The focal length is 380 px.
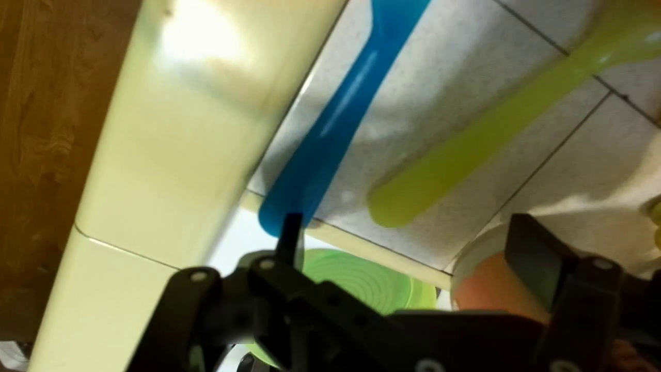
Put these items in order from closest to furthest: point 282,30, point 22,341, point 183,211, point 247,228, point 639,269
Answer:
point 282,30 → point 183,211 → point 247,228 → point 639,269 → point 22,341

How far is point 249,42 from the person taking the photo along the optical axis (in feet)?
0.41

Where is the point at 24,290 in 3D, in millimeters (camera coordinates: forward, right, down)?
(1101, -895, 297)

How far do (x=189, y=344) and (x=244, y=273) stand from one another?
0.04 meters

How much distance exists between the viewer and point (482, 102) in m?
0.15

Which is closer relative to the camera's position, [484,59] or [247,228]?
[484,59]

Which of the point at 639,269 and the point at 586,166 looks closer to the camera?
the point at 586,166

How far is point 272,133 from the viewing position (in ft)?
0.47

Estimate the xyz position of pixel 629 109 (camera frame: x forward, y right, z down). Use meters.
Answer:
(0.157, 0.122, -0.032)

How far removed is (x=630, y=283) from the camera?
0.373ft

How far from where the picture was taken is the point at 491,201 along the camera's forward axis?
17.6 cm

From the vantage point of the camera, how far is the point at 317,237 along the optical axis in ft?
0.59

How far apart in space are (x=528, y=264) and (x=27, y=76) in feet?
4.07

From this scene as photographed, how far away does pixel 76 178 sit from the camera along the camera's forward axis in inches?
44.91

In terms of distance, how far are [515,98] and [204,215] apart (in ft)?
0.44

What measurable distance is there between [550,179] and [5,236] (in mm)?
1576

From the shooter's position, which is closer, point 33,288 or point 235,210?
point 235,210

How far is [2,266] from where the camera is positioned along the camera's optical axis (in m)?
1.29

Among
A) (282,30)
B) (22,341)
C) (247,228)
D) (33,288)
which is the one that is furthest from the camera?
(33,288)

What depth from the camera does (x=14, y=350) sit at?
3.275 feet

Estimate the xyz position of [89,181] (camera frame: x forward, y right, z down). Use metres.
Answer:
(0.148, -0.095, -0.002)

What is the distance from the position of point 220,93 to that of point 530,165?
13.3 cm

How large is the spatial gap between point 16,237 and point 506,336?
5.148 ft
